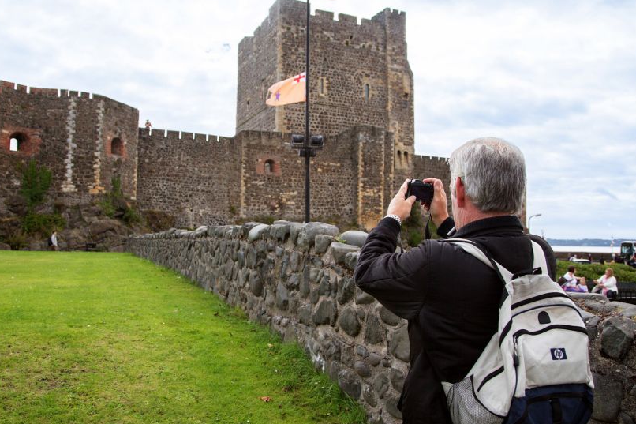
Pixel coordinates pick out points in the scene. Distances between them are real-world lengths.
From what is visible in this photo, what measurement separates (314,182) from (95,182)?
1230cm

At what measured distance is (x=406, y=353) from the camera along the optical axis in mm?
3238

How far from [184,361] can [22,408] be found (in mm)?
1503

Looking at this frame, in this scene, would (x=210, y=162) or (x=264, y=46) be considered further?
(x=264, y=46)

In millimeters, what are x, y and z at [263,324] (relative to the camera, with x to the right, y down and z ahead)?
(-634, 1321, 5907)

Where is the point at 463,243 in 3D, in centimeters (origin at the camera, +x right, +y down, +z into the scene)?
(54, 12, 191)

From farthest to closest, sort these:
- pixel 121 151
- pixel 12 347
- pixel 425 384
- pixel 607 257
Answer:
pixel 607 257
pixel 121 151
pixel 12 347
pixel 425 384

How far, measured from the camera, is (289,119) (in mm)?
31515

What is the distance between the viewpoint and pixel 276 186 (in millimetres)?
28882

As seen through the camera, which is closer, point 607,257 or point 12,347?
point 12,347

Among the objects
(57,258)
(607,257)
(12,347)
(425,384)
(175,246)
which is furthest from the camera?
(607,257)

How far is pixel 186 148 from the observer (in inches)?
1073

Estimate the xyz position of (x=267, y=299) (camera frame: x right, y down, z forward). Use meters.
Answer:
(-0.58, 1.02, 5.86)

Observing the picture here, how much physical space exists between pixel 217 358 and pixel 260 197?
78.4 ft

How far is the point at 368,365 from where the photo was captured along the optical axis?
12.1 ft

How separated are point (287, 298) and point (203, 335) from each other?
3.71 feet

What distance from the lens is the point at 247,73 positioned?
34893 mm

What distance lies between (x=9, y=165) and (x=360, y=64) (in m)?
22.3

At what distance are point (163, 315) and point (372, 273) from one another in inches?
200

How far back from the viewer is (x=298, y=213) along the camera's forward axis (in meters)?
29.2

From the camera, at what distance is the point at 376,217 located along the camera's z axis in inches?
1218

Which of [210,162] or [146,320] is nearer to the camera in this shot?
[146,320]

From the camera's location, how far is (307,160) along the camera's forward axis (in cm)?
1570
